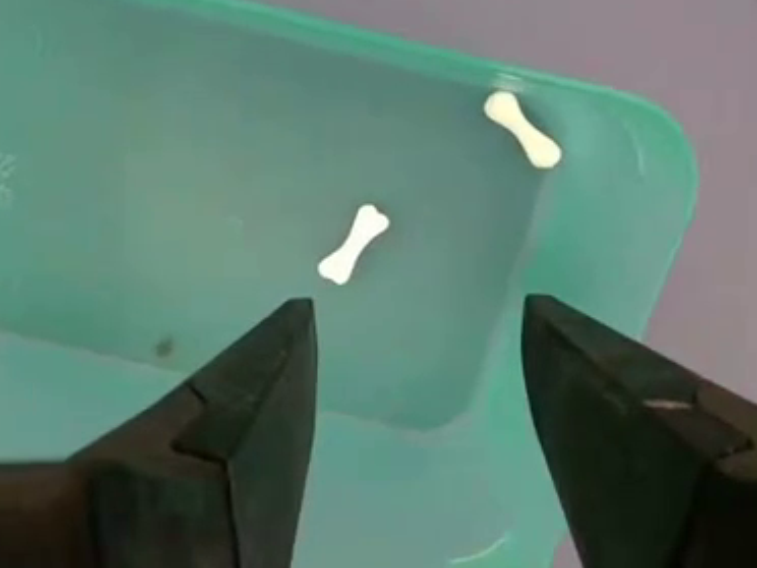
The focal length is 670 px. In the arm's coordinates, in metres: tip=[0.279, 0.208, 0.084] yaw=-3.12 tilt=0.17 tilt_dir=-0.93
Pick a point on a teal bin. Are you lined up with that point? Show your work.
Teal bin: at (114, 167)
Spot straight below the gripper: (419, 226)
Error right in the picture ~ -0.090 m
Error up in the picture ~ 0.017 m
Picture right, in the arm's axes = (cos(yaw), sin(yaw)) = (cos(-3.12), sin(-3.12)) = (-1.000, -0.022)
Picture up, in the arm's axes = (-sin(yaw), cos(yaw)) = (0.022, -1.000)
Move = error right * picture right + error up * picture up = -0.090 * (-1.000, -0.022) + 0.017 * (0.022, -1.000) = (0.090, -0.015) m
Goal = tip + move = (0.279, 0.208) + (0.090, -0.015) = (0.369, 0.193) m
Length of the move = sqrt(0.090**2 + (-0.015)**2) = 0.091 m
Lined up (within 0.02 m)? 0.091 >= 0.02, so no
